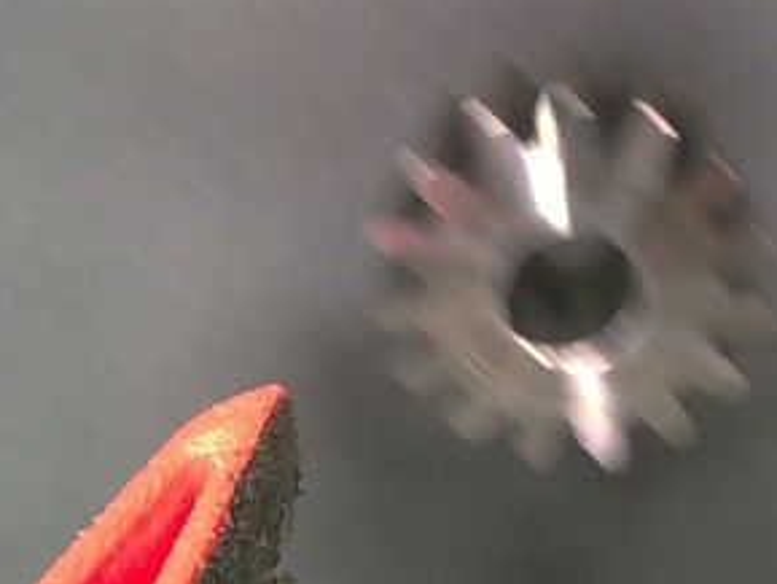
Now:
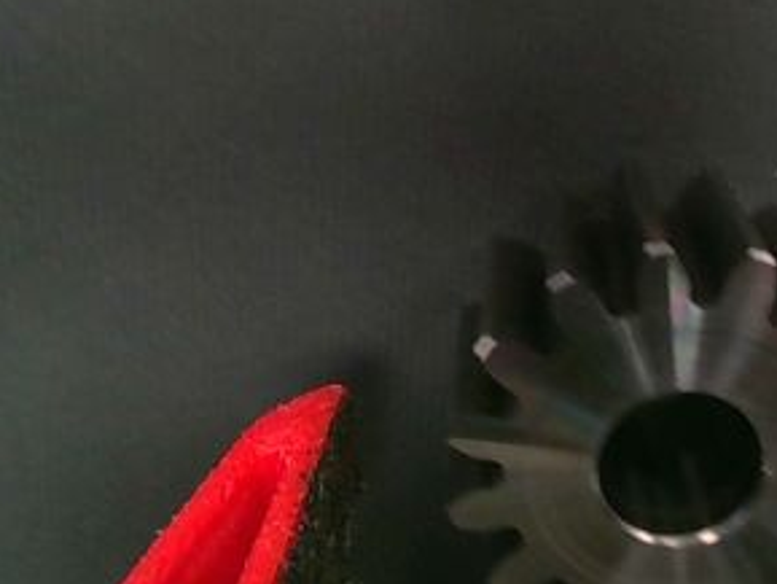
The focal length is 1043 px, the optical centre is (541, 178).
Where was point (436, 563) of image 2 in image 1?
[372, 360]
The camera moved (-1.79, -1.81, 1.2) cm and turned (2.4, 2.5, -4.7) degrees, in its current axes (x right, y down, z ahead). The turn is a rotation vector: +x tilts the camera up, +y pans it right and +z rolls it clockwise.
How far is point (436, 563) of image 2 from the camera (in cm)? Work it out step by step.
In image 1: (372, 360)
Lens distortion: small
Corrected for the turn = (372, 360) rotated by (-2.4, -2.5, 4.7) degrees = (307, 390)
Parallax in y = 390 - 563 = -173 px
Pixels from centre = 390 - 178 = 212 px
Depth = (focal length * move down - pixels from centre * move ahead) / parallax = (1043 * (-1.81) - 212 * 1.2) / (-173) = (-1887.83 - 254.4) / (-173) = -2142.23 / (-173) = 12.4 cm
